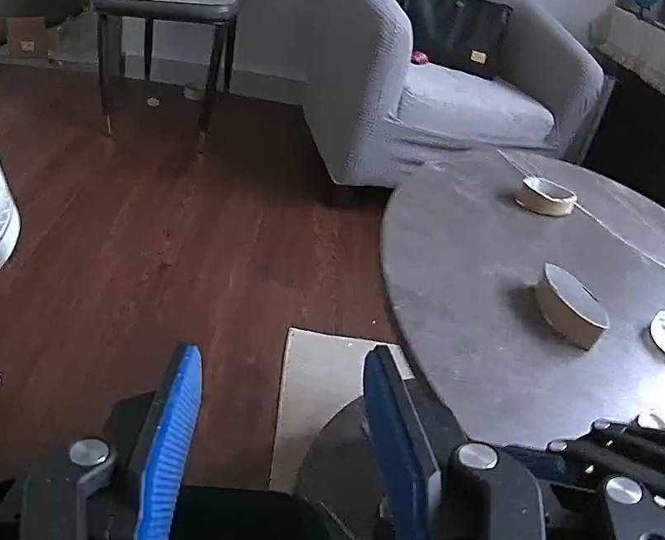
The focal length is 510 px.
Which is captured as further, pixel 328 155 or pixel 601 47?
pixel 601 47

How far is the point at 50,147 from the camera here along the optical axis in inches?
50.44

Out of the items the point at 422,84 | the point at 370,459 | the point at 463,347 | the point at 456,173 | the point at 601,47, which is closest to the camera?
the point at 463,347

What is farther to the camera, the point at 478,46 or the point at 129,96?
the point at 129,96

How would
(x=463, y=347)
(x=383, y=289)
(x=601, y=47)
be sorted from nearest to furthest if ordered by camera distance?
(x=463, y=347) → (x=383, y=289) → (x=601, y=47)

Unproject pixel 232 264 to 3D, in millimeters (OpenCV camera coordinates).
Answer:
(-215, -12, 1082)

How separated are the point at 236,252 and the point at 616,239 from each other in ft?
2.723

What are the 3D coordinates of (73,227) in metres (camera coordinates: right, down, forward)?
(-0.587, -0.090, 1.054)

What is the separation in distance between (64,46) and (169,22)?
658 mm

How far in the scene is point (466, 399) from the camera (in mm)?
260

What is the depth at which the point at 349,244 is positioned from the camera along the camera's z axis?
4.015 ft

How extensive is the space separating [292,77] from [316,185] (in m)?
0.583

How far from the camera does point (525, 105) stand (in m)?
1.227

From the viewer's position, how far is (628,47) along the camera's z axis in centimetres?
139.1

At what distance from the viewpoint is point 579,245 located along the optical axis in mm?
413

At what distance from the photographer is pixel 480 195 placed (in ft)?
1.437

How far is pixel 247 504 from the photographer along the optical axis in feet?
1.451

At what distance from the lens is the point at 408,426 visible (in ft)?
0.308

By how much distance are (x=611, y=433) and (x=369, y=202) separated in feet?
4.005

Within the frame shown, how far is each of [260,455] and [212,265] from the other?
17.80 inches

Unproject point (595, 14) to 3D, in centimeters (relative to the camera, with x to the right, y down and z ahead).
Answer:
(99.8, -90.4, 152.8)

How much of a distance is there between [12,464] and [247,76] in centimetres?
150.2

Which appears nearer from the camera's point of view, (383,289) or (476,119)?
(383,289)
